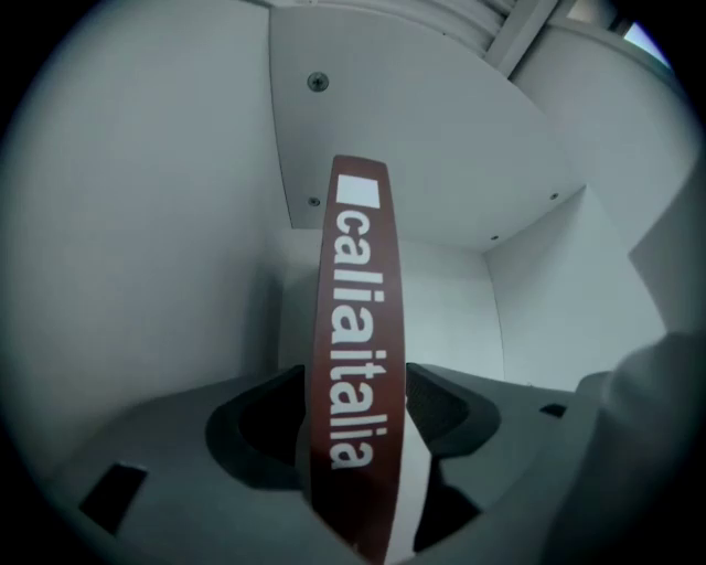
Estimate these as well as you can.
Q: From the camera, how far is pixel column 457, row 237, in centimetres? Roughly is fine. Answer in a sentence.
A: From the lens, pixel column 457, row 237 is about 25 centimetres away.
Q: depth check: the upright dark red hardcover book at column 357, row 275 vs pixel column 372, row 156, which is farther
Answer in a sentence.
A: Of the upright dark red hardcover book at column 357, row 275 and pixel column 372, row 156, the camera is farther from pixel column 372, row 156.
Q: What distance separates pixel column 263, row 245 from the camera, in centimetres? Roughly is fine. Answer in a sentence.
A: Along the camera's viewing axis, pixel column 263, row 245 is 12 centimetres out.
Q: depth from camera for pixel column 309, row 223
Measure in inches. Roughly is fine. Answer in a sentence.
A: The range from the camera to pixel column 309, row 223 is 8 inches.
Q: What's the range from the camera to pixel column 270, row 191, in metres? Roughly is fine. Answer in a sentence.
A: Looking through the camera, pixel column 270, row 191 is about 0.12 metres away.
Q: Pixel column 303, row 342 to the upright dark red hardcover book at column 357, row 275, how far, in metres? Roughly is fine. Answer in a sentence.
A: The Euclidean distance from pixel column 303, row 342 to the upright dark red hardcover book at column 357, row 275 measures 0.15 metres.
